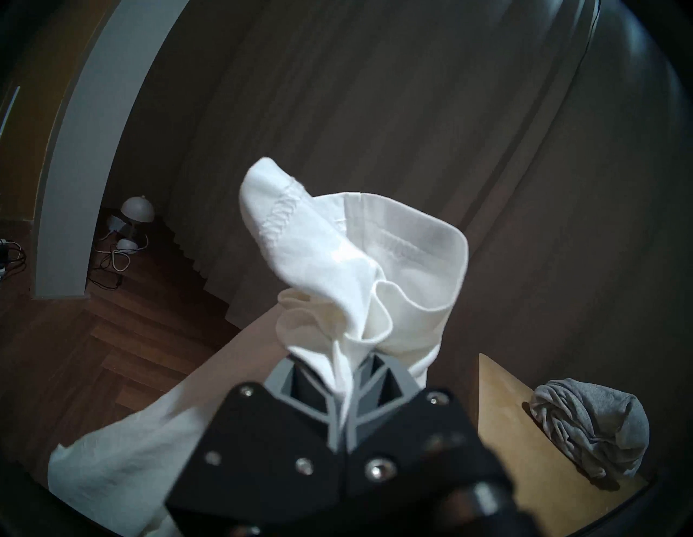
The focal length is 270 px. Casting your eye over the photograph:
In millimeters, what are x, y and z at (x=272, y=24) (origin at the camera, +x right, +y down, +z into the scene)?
(-426, -1481, 1363)

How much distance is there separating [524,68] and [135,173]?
83.53 inches

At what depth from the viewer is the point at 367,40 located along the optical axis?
1038 millimetres

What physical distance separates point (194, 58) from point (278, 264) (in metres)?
1.988

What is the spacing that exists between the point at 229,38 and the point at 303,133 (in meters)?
1.036

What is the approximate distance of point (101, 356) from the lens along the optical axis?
75.2cm

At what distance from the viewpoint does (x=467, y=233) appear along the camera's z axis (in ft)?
2.703

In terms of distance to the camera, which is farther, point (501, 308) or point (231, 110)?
point (231, 110)

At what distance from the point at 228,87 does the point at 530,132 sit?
1.674 meters

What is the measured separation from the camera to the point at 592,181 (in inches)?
27.15

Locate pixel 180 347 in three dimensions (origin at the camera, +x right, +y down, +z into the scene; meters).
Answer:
(-0.652, 0.322, 1.000)

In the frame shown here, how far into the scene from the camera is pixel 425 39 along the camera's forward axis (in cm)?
91.5

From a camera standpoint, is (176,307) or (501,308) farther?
(176,307)

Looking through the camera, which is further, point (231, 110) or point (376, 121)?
point (231, 110)

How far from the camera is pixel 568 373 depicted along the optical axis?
730 millimetres

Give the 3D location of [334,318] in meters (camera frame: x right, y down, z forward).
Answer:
(-0.003, 0.020, 0.101)

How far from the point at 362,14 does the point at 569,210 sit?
4.051ft

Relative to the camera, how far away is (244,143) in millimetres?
1362

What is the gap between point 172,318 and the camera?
3.624 feet

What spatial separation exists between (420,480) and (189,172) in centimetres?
201.6

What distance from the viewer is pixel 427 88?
92.2 cm

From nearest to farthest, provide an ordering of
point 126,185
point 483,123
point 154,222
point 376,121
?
point 483,123 → point 376,121 → point 126,185 → point 154,222

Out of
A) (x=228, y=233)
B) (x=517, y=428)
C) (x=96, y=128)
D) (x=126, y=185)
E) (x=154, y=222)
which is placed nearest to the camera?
(x=517, y=428)
